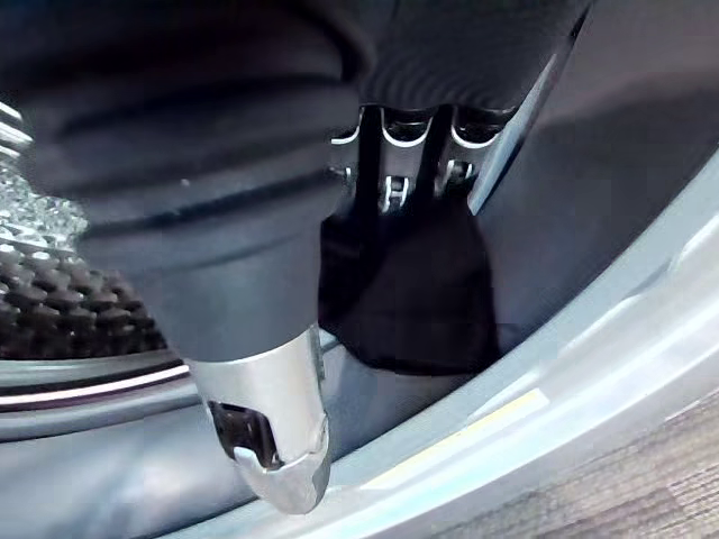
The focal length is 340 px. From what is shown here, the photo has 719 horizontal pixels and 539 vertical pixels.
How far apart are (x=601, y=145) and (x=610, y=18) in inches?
1.08

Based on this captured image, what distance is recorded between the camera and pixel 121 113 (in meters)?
0.041

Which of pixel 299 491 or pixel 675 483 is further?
pixel 675 483

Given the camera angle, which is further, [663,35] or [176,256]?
[663,35]

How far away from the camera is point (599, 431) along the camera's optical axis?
11.1 centimetres

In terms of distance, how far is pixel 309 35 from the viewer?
0.045 meters

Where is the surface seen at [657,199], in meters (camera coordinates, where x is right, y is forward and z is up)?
(0.069, 0.076, 0.019)

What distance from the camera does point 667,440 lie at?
0.271m

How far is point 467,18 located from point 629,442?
1.165 feet

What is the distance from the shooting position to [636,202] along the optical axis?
0.079 m

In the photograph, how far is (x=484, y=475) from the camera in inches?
4.70

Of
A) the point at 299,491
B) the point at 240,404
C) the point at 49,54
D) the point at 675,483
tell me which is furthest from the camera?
the point at 675,483

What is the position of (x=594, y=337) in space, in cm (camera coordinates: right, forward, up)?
(6.5, 9.1, -1.5)

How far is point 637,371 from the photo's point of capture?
3.77 inches

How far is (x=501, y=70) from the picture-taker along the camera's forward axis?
0.244ft

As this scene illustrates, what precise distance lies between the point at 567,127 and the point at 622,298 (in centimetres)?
4.7

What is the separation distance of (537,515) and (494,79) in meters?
0.357

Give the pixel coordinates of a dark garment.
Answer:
[416, 302]
